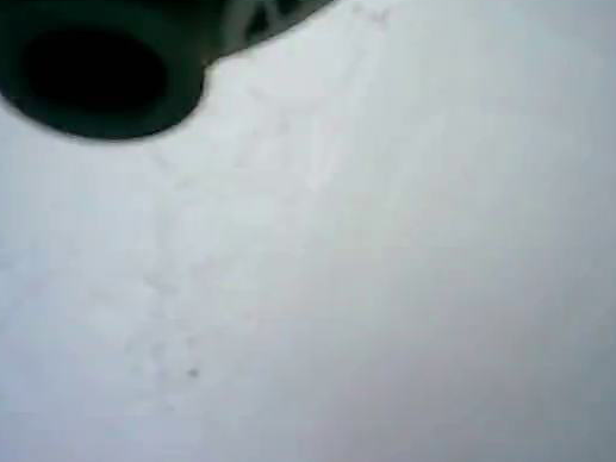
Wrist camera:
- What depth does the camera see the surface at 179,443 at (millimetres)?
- Approx. 261 mm.
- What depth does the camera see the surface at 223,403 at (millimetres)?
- Approx. 266 mm.
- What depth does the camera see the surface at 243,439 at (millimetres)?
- Approx. 267 mm.
